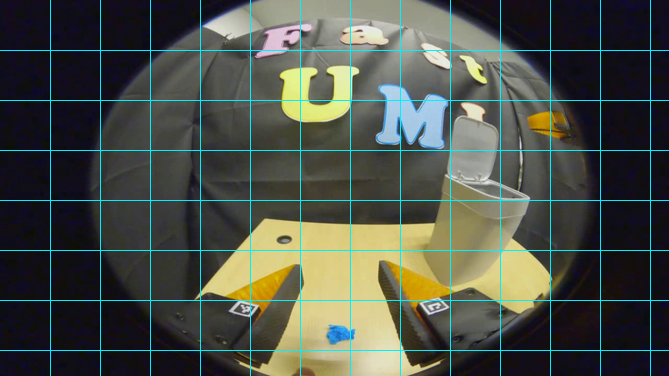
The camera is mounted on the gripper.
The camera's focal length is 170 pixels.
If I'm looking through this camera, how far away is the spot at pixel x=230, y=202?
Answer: 29.9 inches.
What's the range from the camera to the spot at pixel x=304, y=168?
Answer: 28.5 inches.
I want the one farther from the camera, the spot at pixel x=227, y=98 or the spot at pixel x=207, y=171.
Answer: The spot at pixel x=207, y=171.
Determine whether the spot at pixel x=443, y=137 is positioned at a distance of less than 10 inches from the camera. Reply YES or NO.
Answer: NO.
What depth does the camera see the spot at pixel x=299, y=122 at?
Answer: 26.2 inches.
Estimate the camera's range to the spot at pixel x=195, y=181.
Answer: 28.2 inches.
